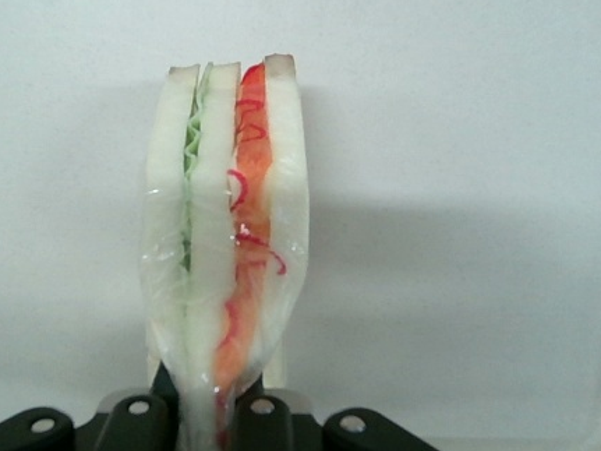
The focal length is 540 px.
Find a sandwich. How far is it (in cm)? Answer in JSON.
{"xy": [226, 256], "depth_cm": 12.8}
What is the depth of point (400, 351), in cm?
26.5
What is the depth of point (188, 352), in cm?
12.3
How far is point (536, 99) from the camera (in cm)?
24.7
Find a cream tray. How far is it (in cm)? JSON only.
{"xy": [506, 157], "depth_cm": 25.1}
